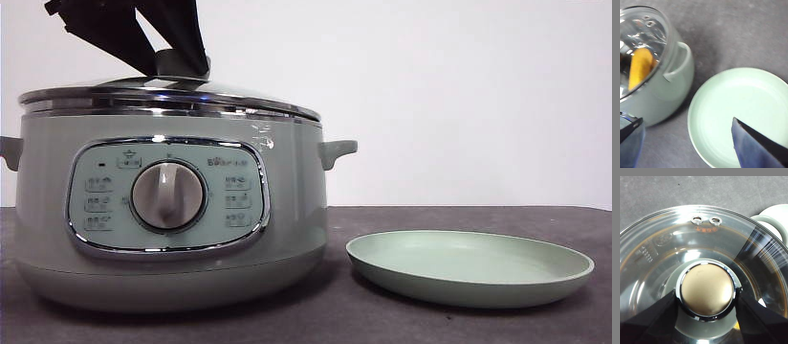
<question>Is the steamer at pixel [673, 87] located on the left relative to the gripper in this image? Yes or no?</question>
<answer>yes</answer>
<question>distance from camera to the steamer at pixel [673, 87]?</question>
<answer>0.36 metres</answer>
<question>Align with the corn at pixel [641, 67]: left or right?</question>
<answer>left</answer>
